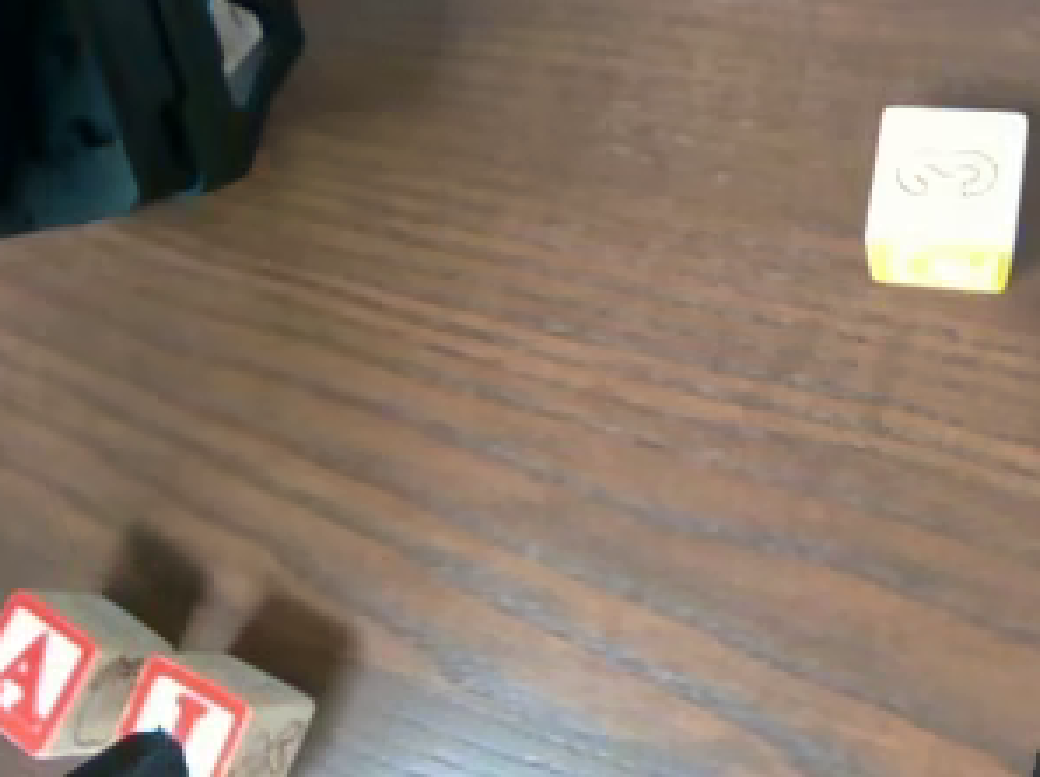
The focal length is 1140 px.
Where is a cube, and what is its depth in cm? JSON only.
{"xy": [211, 701], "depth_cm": 25.3}
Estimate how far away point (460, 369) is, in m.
0.29
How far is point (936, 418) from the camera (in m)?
0.25
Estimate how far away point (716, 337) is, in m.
0.27
